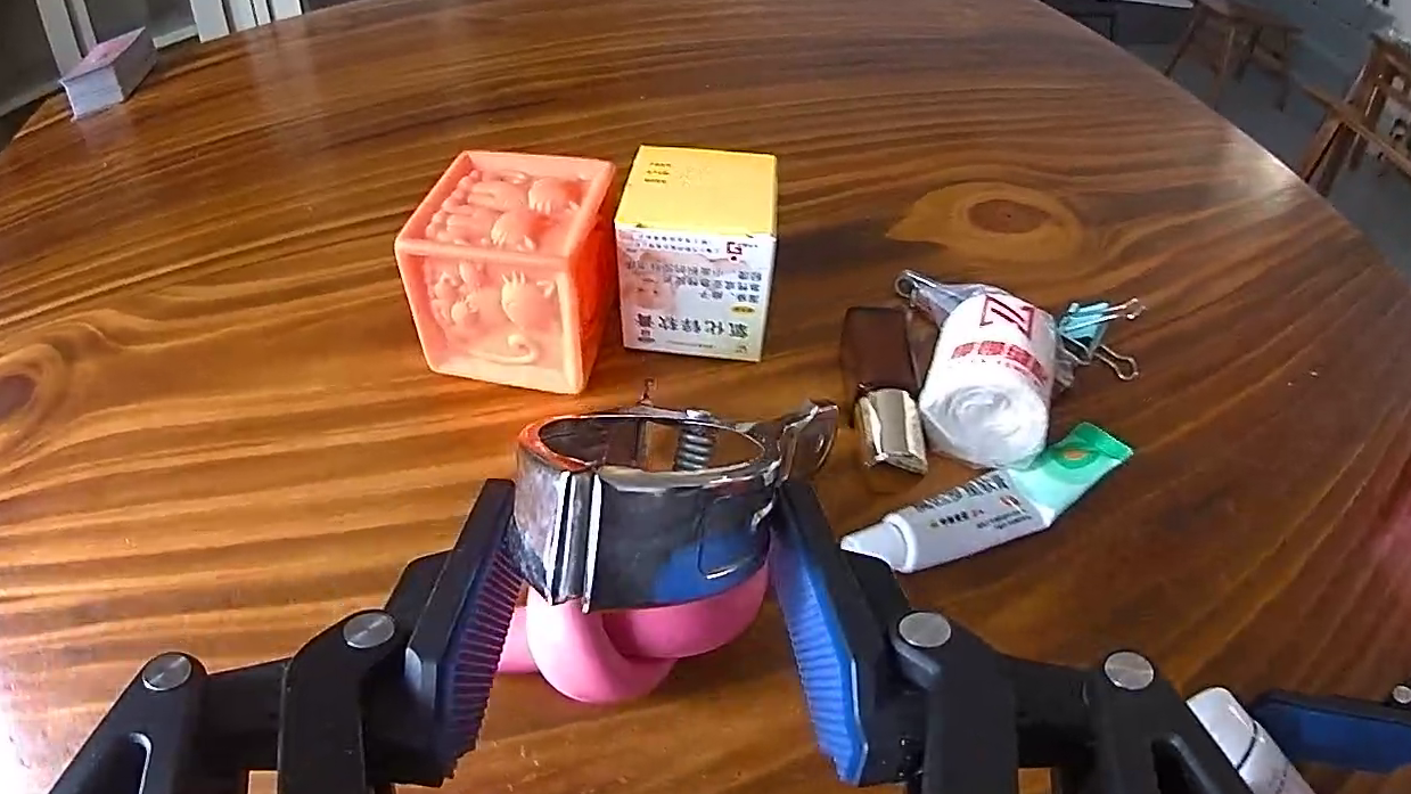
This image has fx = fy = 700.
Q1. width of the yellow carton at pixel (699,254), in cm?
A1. About 4.3 cm

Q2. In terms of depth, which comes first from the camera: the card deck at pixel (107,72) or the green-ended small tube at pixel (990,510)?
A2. The green-ended small tube

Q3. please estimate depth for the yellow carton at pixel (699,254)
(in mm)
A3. About 190 mm

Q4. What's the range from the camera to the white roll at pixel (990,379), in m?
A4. About 0.168 m

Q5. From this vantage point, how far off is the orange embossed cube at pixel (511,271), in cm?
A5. About 18.6 cm

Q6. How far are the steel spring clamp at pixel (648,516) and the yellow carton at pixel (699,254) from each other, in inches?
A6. About 4.1 in

